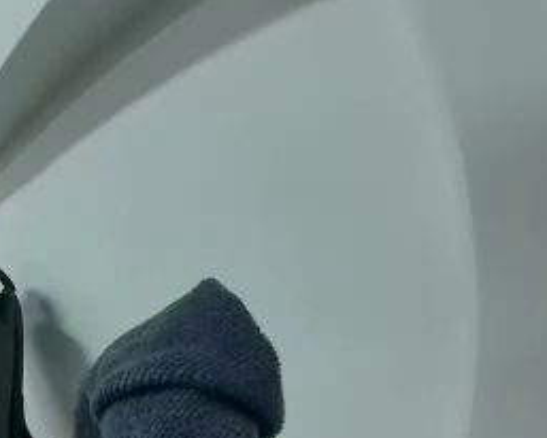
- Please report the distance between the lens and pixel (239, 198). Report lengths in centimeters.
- around 47.8 cm
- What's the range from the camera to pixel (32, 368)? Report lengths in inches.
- around 33.0 in
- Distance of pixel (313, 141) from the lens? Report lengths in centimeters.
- around 43.1 cm
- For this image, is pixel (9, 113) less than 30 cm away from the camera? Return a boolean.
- false
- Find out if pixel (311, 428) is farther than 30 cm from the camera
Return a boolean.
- true
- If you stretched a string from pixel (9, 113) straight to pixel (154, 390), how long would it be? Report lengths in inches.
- around 35.4 in
